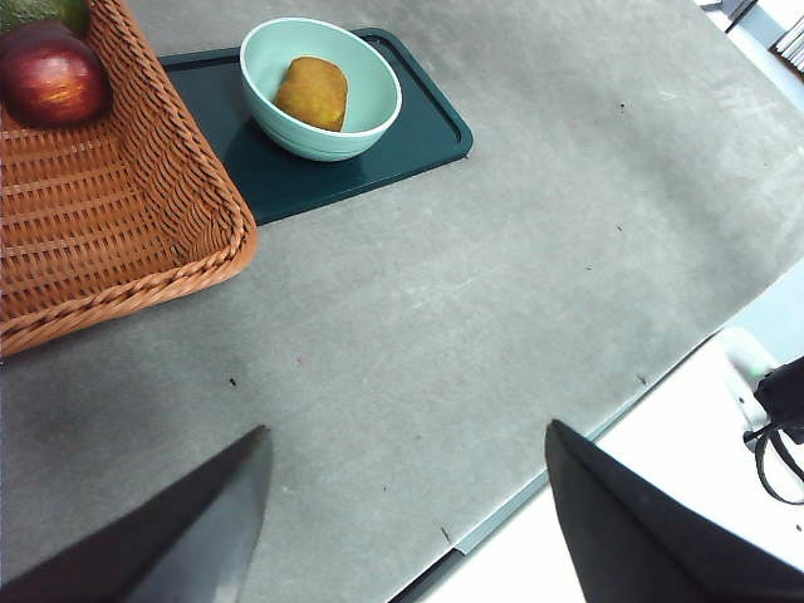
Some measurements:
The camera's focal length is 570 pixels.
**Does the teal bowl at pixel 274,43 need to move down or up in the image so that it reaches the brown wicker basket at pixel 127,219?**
down

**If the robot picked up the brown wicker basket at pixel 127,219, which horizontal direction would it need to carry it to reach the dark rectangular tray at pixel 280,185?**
right

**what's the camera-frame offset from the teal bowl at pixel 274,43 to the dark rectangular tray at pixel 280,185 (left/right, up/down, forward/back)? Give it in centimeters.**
right: 0.8; down: 11.3; back: 1.6

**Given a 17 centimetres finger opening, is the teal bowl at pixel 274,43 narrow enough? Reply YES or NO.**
YES

